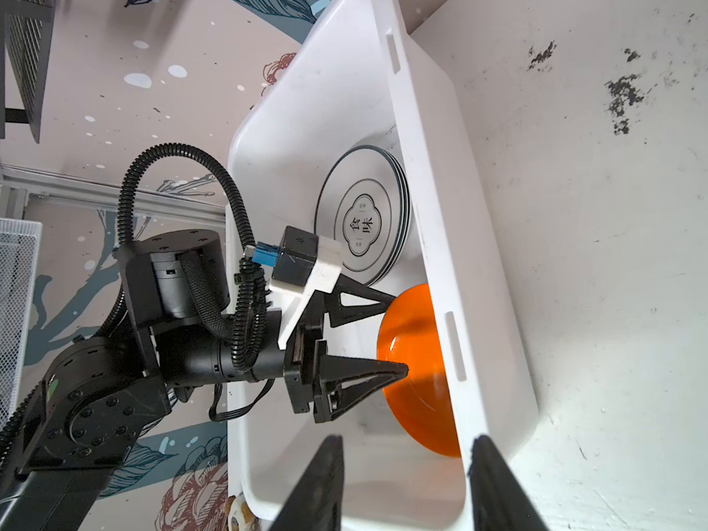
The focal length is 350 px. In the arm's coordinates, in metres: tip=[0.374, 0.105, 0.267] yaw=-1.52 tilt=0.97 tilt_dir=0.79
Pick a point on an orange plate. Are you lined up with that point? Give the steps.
Orange plate: pixel (419, 377)
Where the gripper would land if it went straight down: (632, 367)
Error right in the picture ≈ -0.193 m
Error up in the picture ≈ -0.021 m
Picture right, in the arm's axes = (cos(yaw), sin(yaw)) = (cos(-1.52), sin(-1.52)) = (0.051, -0.999)
Picture up, in the arm's axes = (-sin(yaw), cos(yaw)) = (0.999, 0.051)
Move = error right × picture right + error up × picture up = -0.193 × (0.051, -0.999) + (-0.021) × (0.999, 0.051) = (-0.031, 0.192) m
New position = tip + move = (0.374, 0.105) + (-0.031, 0.192) = (0.343, 0.297) m
Length of the move = √((-0.031)² + 0.192²) = 0.194 m
Lined up (within 0.02 m)? 0.194 ≥ 0.02, so no
